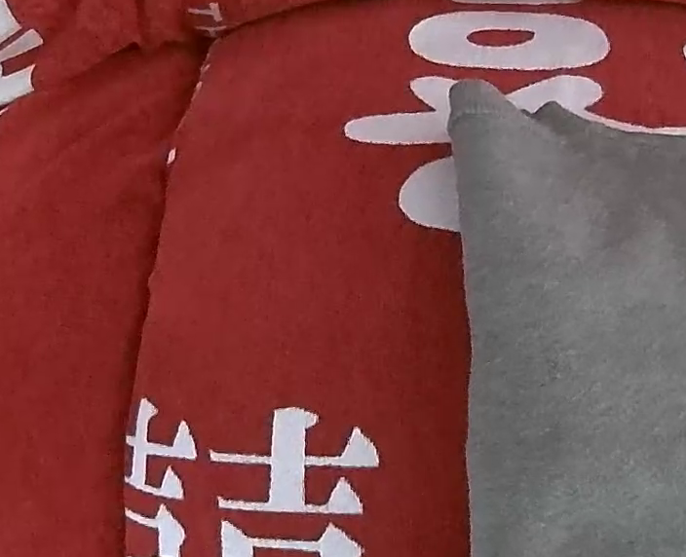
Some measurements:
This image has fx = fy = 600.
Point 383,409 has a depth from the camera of 305 mm.
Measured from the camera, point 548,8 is 394 mm away.
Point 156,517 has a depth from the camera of 322 mm.
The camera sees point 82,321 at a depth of 375 mm.
